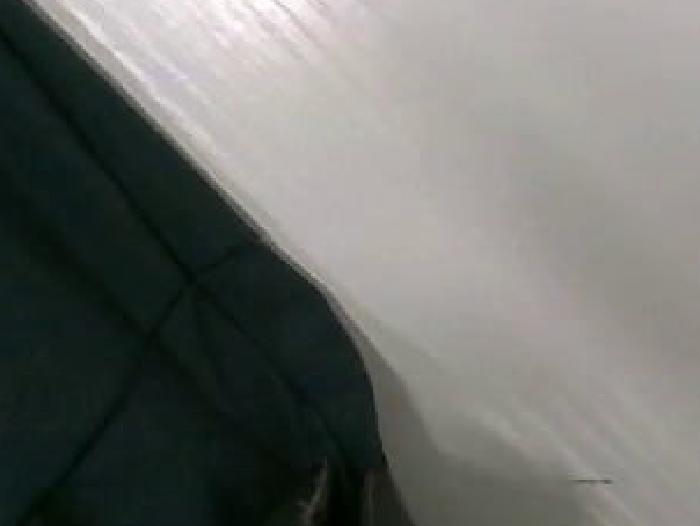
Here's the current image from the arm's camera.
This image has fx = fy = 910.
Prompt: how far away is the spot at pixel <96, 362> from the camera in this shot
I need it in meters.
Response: 0.160

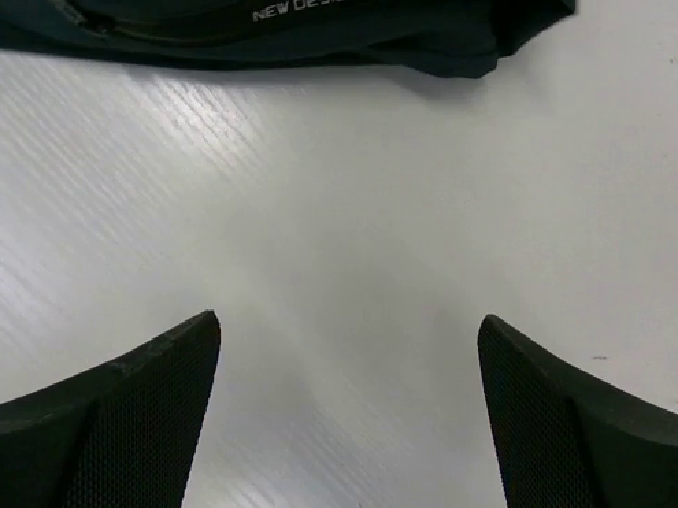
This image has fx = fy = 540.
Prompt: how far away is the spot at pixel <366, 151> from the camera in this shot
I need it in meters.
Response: 0.223

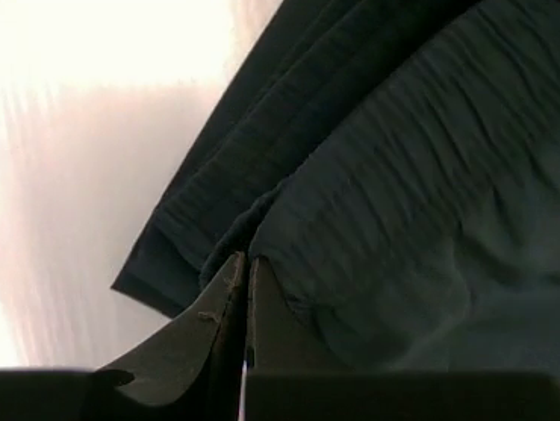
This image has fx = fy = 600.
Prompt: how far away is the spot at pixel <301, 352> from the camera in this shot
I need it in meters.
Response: 0.088

